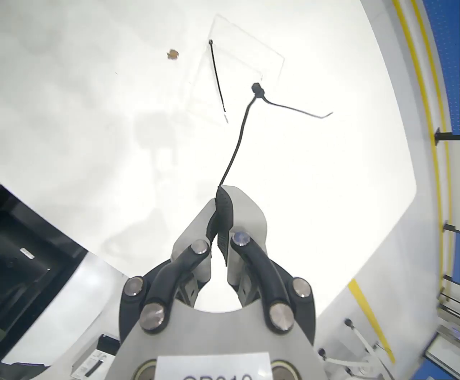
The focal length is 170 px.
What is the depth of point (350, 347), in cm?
169.3
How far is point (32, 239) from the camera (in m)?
0.47
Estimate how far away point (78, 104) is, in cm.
18.6
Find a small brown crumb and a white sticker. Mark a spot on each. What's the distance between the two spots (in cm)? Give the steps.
Small brown crumb: pixel (173, 54), depth ≈ 20.5 cm
White sticker: pixel (242, 366), depth ≈ 5.0 cm
Gap across the image ≈ 22.6 cm
Depth gap = 20.5 - 5.0 = 15.5 cm
Straight-line distance = √(gap across the image² + depth gap²) = √(22.6² + 15.5²) = 27.4 cm
